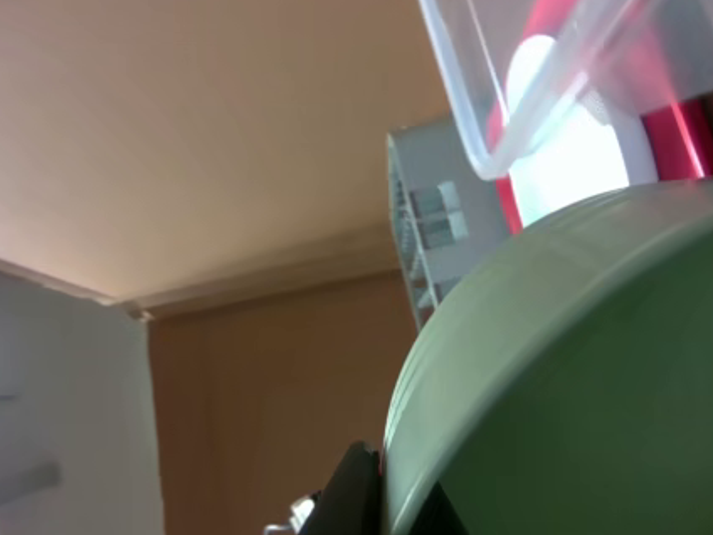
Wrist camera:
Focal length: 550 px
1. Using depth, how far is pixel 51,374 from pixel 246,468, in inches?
59 inches
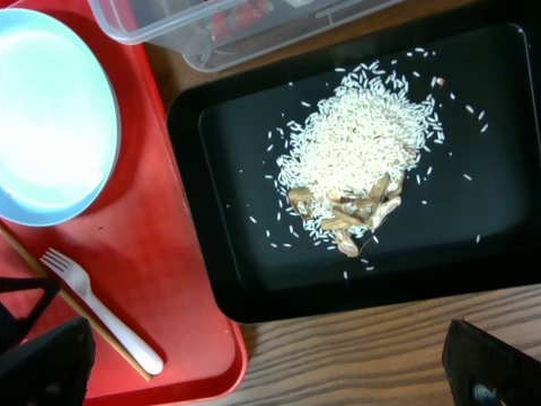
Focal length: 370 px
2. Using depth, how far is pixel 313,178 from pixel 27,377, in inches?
10 inches
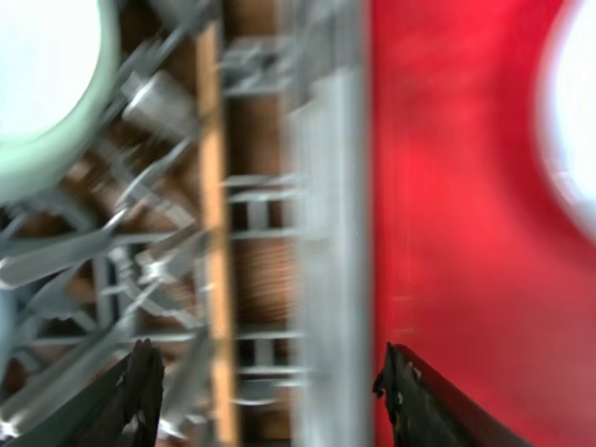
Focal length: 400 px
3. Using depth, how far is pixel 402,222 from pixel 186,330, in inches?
5 inches
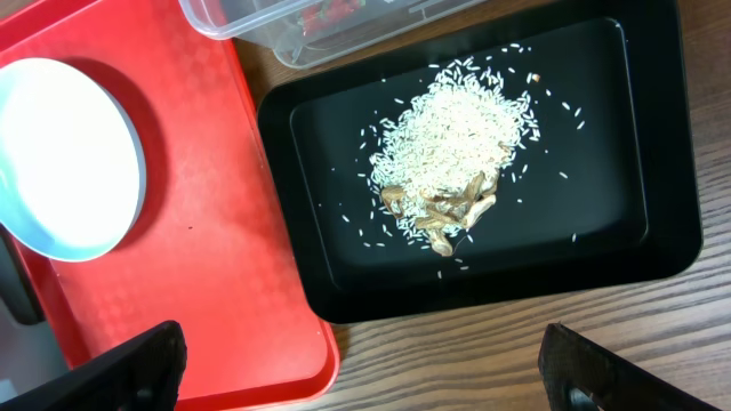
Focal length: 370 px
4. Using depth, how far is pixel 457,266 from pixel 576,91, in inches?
6 inches
